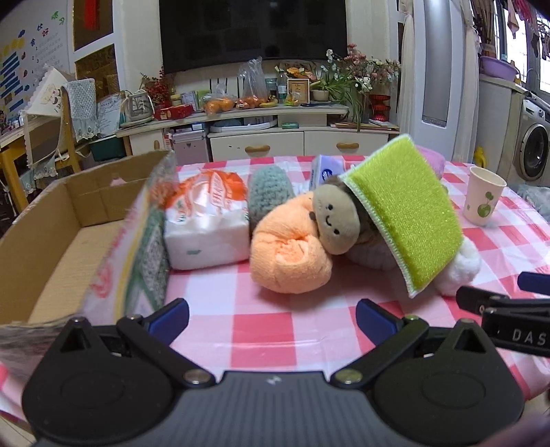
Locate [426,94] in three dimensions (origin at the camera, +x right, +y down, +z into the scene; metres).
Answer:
(0.782, -0.755, 0.990)

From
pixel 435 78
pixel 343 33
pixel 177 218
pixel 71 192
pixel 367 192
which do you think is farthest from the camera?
pixel 343 33

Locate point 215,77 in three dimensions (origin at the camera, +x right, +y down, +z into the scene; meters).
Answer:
(-0.336, -0.929, 1.223)

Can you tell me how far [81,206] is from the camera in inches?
11.97

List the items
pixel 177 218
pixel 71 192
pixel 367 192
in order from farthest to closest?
pixel 71 192
pixel 177 218
pixel 367 192

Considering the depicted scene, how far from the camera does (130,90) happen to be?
3.921ft

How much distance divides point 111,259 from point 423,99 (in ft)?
4.750

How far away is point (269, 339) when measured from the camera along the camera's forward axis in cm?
18.9

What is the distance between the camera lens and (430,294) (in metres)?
0.210

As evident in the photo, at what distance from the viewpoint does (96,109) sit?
115.0 cm

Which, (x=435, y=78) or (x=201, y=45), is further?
(x=201, y=45)

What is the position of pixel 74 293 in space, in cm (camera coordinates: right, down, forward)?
(-22.3, 5.8, 21.9)

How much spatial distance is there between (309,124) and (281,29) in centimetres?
59.2

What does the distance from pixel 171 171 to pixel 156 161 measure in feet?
0.167

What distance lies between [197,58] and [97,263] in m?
1.361

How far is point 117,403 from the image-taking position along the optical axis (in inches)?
1.62

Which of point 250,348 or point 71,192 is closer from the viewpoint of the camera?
point 250,348

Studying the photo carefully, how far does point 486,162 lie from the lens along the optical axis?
3.906 feet

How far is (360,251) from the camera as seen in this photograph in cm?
23.1

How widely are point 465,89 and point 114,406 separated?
5.029 feet

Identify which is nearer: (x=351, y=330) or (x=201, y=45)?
(x=351, y=330)

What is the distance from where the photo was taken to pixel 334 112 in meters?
1.160

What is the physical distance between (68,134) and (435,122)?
77.02 inches
